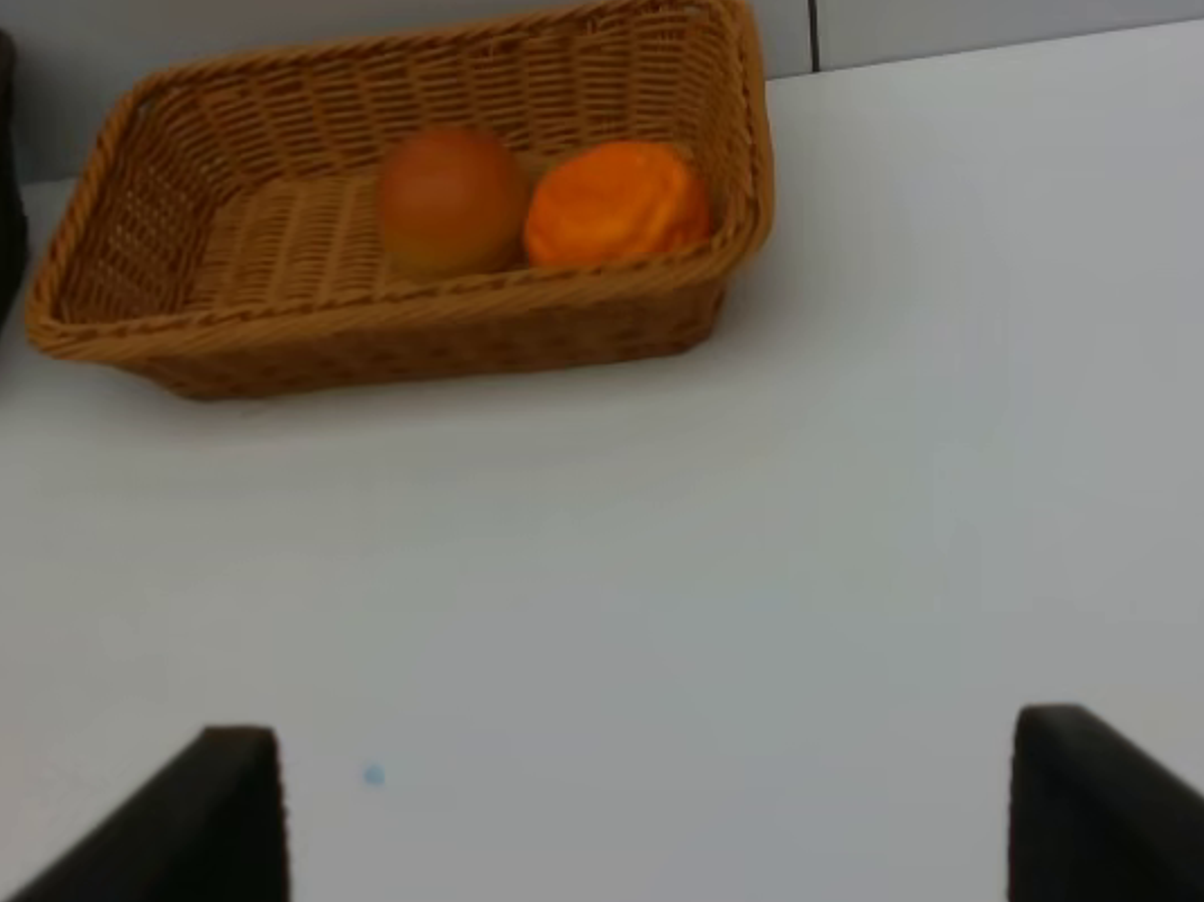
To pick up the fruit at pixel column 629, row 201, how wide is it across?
6.9 centimeters
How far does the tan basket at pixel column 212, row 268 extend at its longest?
28.7 centimeters
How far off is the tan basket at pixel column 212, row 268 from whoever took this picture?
62.4 centimeters
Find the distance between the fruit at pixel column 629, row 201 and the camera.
51.5 centimeters
